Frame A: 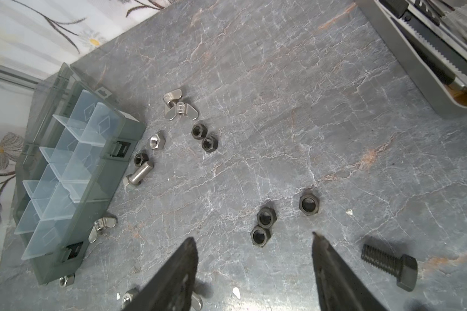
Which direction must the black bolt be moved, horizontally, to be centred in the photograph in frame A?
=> Left.
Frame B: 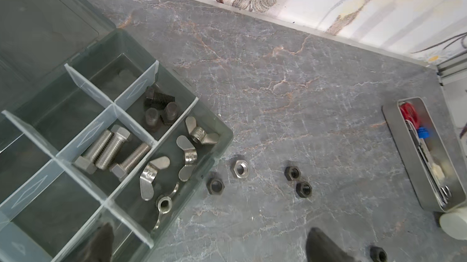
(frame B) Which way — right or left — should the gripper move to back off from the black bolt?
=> Right.
